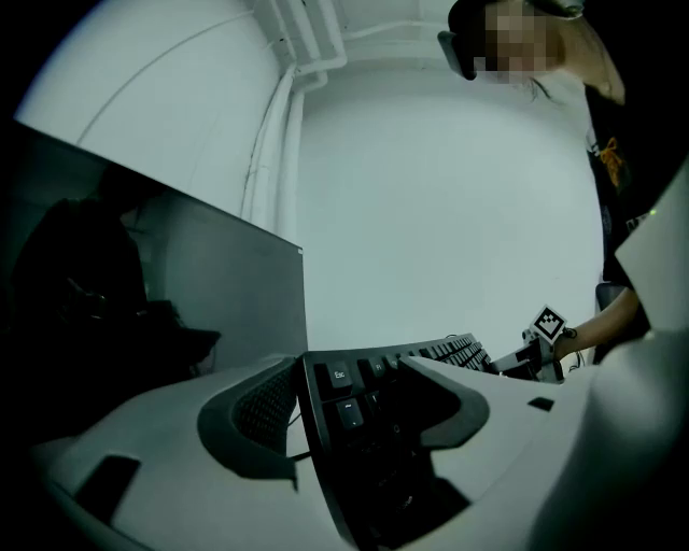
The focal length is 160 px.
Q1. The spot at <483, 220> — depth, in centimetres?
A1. 70.1 cm.

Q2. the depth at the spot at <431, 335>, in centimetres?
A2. Approximately 72.6 cm.

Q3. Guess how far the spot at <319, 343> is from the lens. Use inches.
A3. The camera is 33.1 in from the spot at <319, 343>.

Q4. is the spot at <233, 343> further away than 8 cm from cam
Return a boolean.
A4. True

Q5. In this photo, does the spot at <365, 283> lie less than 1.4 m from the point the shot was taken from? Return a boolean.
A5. True

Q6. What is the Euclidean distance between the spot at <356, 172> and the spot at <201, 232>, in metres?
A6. Close to 0.947 m.

